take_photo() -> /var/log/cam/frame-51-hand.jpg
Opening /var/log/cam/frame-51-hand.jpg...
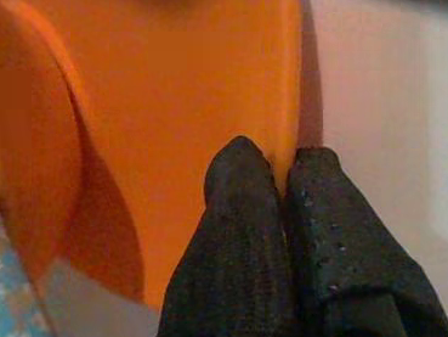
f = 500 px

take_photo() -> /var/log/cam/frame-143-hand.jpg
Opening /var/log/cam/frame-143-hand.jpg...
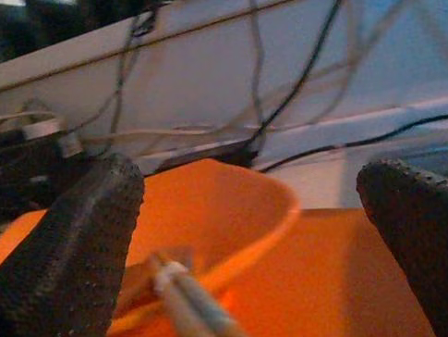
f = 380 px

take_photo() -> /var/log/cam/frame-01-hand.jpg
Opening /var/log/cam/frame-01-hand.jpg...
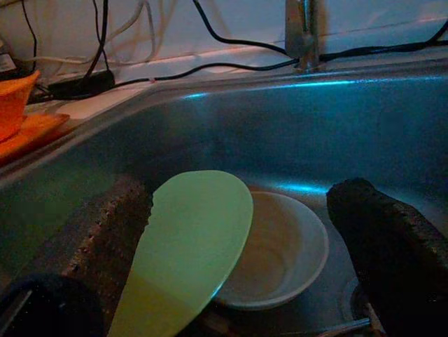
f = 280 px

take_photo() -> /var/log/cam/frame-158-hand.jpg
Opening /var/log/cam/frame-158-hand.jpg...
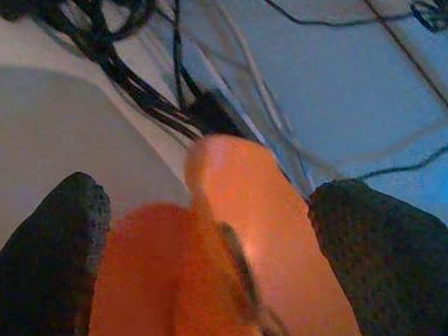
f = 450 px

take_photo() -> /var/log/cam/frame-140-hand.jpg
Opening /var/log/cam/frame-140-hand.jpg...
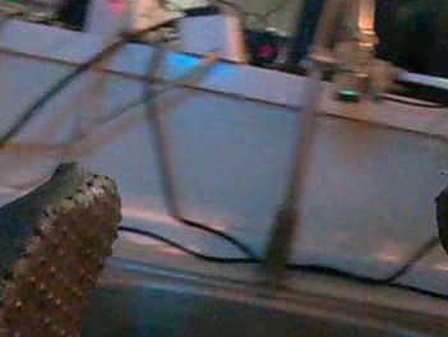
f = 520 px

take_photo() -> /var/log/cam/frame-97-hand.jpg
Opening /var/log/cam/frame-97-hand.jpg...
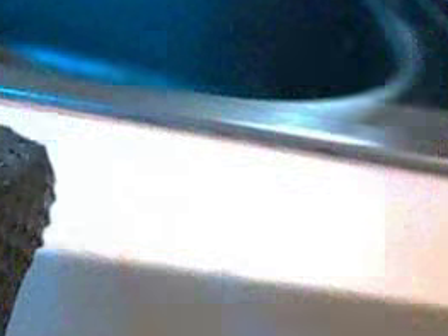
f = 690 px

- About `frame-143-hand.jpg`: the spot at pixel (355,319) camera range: 18.9 cm
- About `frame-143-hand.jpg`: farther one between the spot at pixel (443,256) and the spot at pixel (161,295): the spot at pixel (161,295)
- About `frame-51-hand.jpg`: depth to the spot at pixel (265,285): 6.2 cm
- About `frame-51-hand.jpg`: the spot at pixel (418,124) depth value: 9.4 cm
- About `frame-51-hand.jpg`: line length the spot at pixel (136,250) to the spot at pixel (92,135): 3.8 cm
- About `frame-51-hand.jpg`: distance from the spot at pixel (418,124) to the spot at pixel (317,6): 3.1 cm
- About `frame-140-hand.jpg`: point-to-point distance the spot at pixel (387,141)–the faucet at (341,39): 25.9 cm
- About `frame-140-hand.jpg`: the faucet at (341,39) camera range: 37.5 cm
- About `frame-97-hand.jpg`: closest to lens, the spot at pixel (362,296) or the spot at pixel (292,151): the spot at pixel (362,296)
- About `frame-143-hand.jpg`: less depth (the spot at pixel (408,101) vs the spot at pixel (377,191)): the spot at pixel (377,191)
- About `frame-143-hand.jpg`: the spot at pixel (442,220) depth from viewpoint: 7.1 cm
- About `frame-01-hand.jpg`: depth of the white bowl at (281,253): 32.8 cm
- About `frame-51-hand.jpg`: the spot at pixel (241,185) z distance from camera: 7.5 cm
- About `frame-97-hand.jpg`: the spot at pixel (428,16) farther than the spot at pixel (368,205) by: 19.9 cm
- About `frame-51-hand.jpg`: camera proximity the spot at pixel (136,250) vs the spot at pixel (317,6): the spot at pixel (317,6)
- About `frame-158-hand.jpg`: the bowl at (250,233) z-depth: 25.1 cm
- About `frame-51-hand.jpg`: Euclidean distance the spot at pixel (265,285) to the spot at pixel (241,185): 1.8 cm
